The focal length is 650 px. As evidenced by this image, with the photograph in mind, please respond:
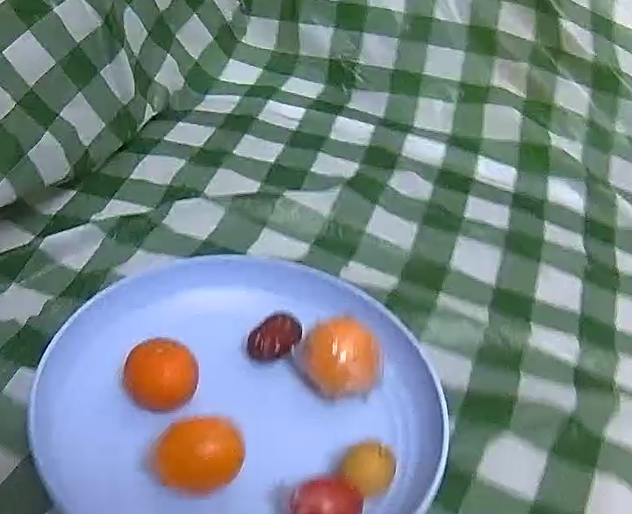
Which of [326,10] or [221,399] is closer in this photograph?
[221,399]

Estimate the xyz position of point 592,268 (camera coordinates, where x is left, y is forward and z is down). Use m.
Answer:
(-0.201, 0.447, 0.002)

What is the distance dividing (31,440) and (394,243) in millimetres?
269

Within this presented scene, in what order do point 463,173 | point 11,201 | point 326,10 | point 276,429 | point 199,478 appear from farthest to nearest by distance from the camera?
1. point 326,10
2. point 463,173
3. point 11,201
4. point 276,429
5. point 199,478

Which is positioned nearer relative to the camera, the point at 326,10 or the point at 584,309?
the point at 584,309

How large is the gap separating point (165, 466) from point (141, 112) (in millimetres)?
324

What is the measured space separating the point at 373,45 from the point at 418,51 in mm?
42

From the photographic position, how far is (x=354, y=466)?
0.283m

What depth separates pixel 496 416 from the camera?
327 mm

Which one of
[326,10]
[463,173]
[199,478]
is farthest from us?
[326,10]

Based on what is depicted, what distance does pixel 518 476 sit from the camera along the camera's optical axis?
30.7cm

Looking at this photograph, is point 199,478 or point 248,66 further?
point 248,66

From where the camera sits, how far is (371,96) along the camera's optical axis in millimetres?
588

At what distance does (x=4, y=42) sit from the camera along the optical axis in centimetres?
39.9

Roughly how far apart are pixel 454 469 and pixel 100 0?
1.333ft

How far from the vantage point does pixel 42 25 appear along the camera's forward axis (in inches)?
16.75

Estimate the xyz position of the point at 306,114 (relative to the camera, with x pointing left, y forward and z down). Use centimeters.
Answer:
(0.6, 56.0, -12.3)

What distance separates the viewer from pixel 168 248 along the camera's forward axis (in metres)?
0.407

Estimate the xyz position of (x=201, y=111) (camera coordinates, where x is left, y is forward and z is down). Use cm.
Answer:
(9.5, 55.0, -12.7)

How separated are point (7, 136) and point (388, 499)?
305 millimetres

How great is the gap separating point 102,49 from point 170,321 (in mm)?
240

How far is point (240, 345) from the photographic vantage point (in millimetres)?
350

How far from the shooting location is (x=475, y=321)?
0.391m
